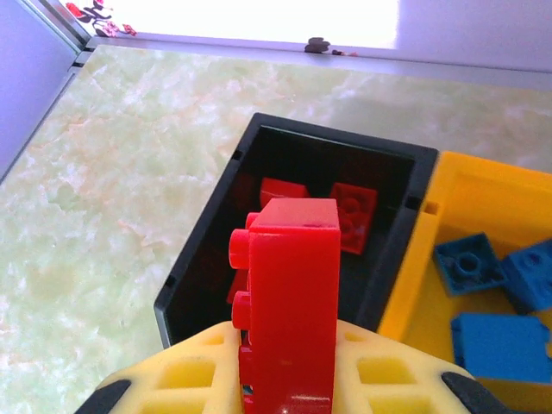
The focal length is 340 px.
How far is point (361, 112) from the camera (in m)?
0.297
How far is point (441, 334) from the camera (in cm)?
21.1
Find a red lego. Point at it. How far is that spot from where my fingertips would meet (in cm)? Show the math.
Where the fingertips would meet: at (284, 339), depth ≈ 9.3 cm
Red lego: at (293, 285), depth ≈ 7.0 cm
Ahead = object depth - fingertip depth = 7.0 - 9.3 = -2.3 cm
Right of the fingertips ≈ 0.1 cm
Down from the fingertips ≈ -2.0 cm
Distance = √(ahead² + right² + down²) = √((-2.3)² + 0.1² + (-2.0)²) = 3.0 cm
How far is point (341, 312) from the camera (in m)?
0.235
